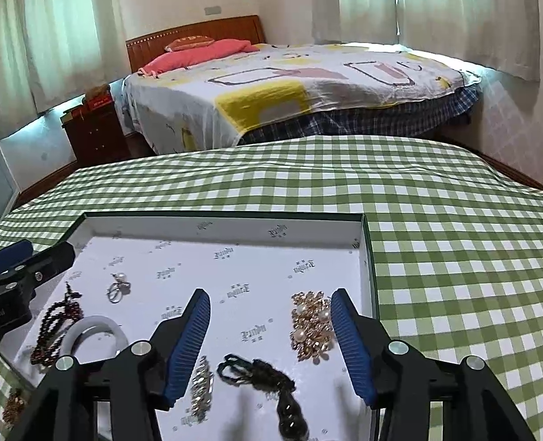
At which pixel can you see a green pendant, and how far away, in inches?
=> I'd need a view that shows the green pendant, and this one doesn't.
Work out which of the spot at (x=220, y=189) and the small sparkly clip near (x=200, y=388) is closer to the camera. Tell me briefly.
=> The small sparkly clip near (x=200, y=388) is nearer.
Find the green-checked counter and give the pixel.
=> (x=470, y=260)
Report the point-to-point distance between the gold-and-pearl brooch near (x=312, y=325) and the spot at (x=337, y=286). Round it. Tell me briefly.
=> Estimated: 2in.
